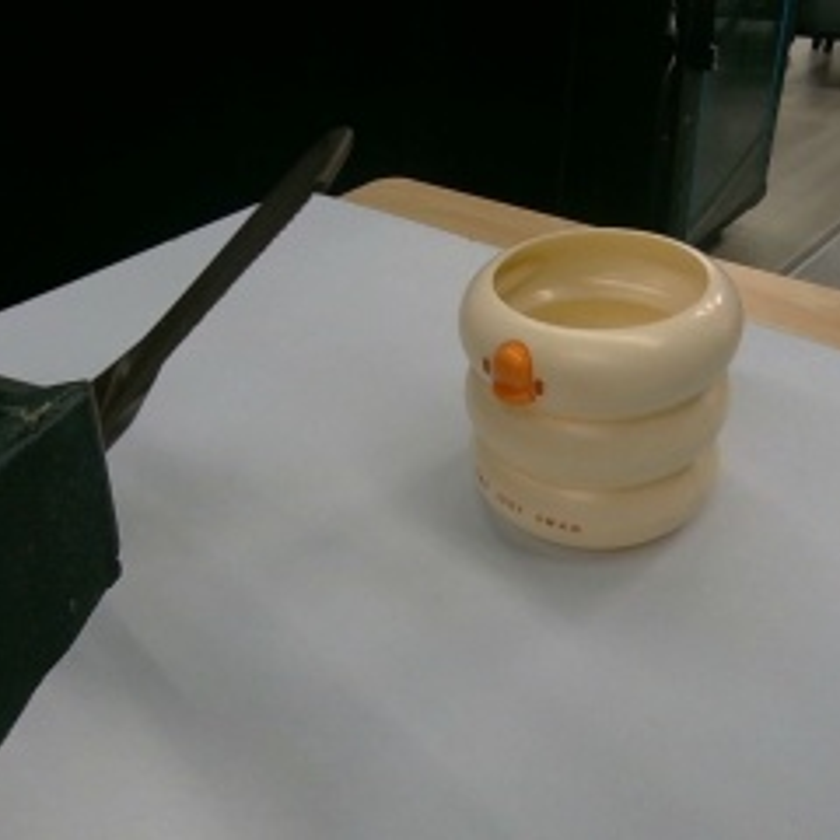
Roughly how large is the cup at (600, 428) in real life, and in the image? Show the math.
Actual size ≈ 12.7 cm
Endpoints: (600, 229), (600, 547)
Size in the image = 547 - 229 = 318 px
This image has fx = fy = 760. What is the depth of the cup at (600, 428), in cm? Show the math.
Distance = focal length · actual size / size in the image = 760 · 12.7 / 318 = 30.4 cm
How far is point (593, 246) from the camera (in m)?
0.310
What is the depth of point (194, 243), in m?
0.580
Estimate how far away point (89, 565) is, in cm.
8.4
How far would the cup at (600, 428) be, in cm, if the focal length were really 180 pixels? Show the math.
Distance = focal length · actual size / size in the image = 180 · 12.7 / 318 = 7.2 cm
